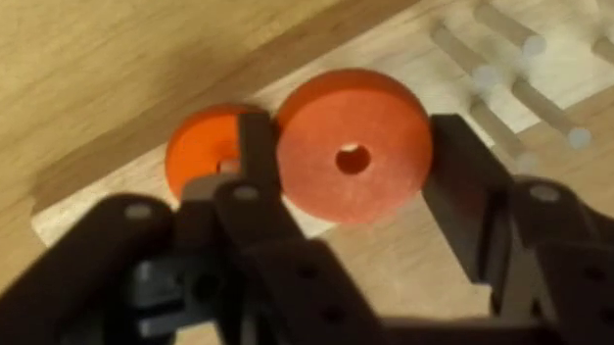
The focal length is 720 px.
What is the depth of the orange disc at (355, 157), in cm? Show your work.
Physical size ≈ 3.5 cm
Opposite edges: (353, 68), (357, 222)
Apparent size = √((357 − 353)² + (222 − 68)²) = 154 px
Depth = focal length × physical size / apparent size = 720 × 3.5 / 154 = 16.4 cm
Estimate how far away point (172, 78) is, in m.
0.23
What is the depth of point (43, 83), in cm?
22.6
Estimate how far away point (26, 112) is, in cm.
22.9
